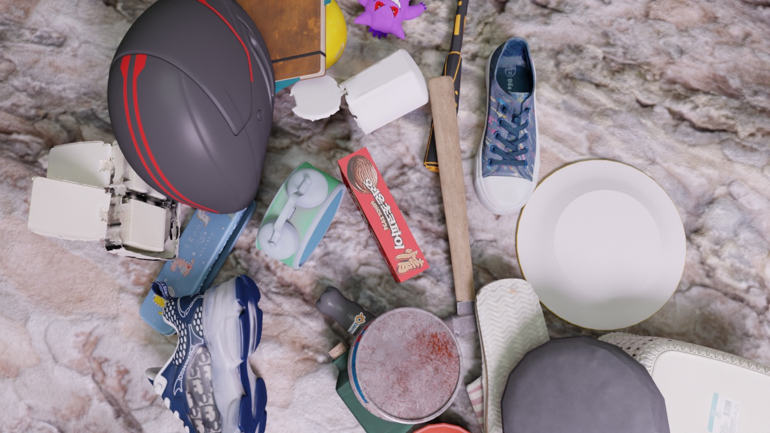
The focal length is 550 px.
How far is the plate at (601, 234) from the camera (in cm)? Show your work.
Edge pixels: (515, 244), (686, 244)
Physical size ≈ 22.7 cm
Apparent size = 686 − 515 = 171 px
Depth = focal length × physical size / apparent size = 550 × 22.7 / 171 = 73.0 cm
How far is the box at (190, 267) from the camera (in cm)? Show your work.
Edge pixels: (250, 204), (174, 333)
Physical size ≈ 19.2 cm
Apparent size = √((250 − 174)² + (333 − 204)²) = 150 px
Depth = focal length × physical size / apparent size = 550 × 19.2 / 150 = 70.4 cm
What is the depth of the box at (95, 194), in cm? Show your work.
Edge pixels: (30, 203), (180, 203)
Physical size ≈ 18.1 cm
Apparent size = 180 − 30 = 150 px
Depth = focal length × physical size / apparent size = 550 × 18.1 / 150 = 66.4 cm
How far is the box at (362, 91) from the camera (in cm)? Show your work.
Edge pixels: (293, 112), (421, 72)
Physical size ≈ 17.1 cm
Apparent size = √((421 − 293)² + (112 − 72)²) = 134 px
Depth = focal length × physical size / apparent size = 550 × 17.1 / 134 = 70.2 cm
